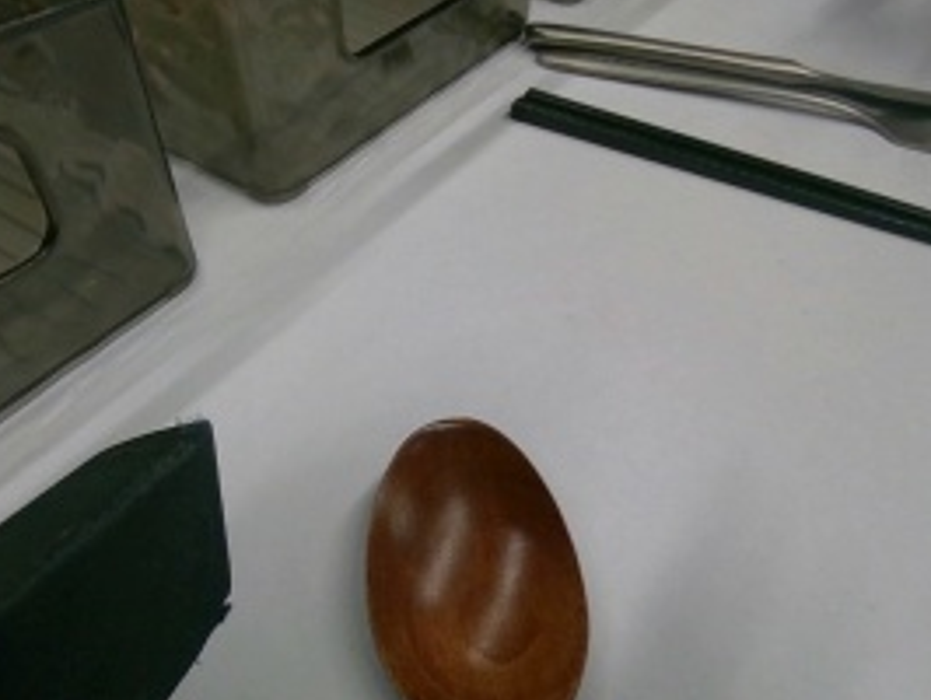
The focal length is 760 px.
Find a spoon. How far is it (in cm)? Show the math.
Position in the image: (477, 593)
Opposite edges: (372, 619), (586, 619)
Apparent size = 586 − 372 = 214 px
Physical size ≈ 4.1 cm
Distance from the camera = focal length × physical size / apparent size = 760 × 4.1 / 214 = 14.6 cm
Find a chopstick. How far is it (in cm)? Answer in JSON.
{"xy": [547, 110], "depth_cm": 27.0}
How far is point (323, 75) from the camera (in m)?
0.219
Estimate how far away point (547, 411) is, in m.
0.190
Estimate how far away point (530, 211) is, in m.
0.240
